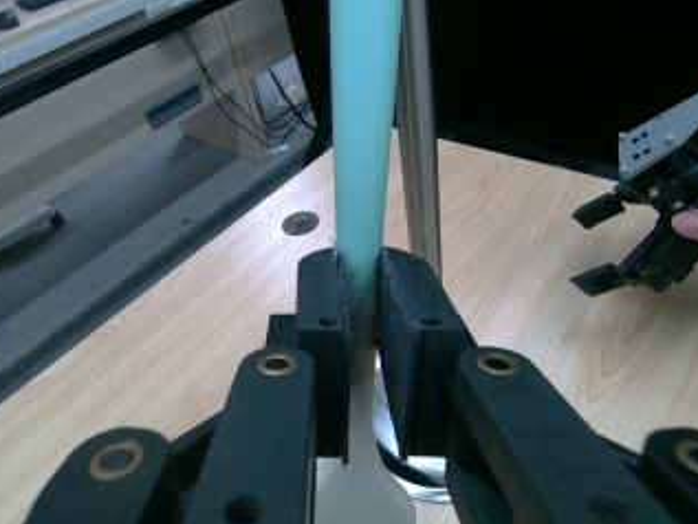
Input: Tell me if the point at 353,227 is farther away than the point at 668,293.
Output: no
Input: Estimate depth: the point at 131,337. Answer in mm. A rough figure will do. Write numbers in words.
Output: five hundred twenty-three millimetres
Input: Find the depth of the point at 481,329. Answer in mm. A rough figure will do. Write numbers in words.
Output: four hundred seventy-one millimetres
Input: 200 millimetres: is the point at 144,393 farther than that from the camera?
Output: yes
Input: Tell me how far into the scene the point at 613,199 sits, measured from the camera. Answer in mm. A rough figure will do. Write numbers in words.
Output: four hundred sixty-four millimetres
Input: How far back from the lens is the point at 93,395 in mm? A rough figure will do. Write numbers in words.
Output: four hundred seventy-four millimetres
